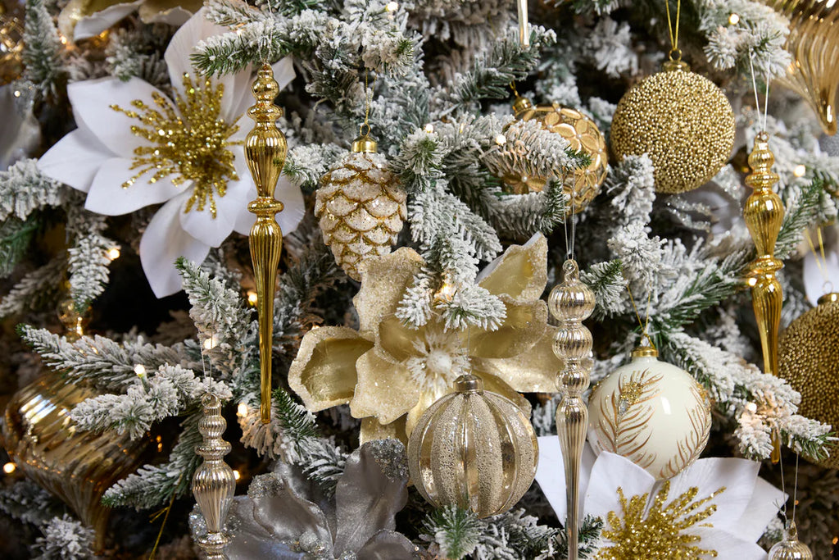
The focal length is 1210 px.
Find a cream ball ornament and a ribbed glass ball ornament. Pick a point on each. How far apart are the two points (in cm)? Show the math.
Cream ball ornament: at (650, 415), depth ≈ 79.7 cm
Ribbed glass ball ornament: at (473, 450), depth ≈ 73.2 cm
Gap across the image ≈ 12.1 cm
Depth gap = 79.7 − 73.2 = 6.5 cm
Distance = √(gap across the image² + depth gap²) = √(12.1² + 6.5²) = 13.7 cm
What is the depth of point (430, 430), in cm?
74.3
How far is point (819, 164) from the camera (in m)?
0.941
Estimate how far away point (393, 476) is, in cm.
77.3
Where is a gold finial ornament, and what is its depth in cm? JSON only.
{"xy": [265, 210], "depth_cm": 78.3}
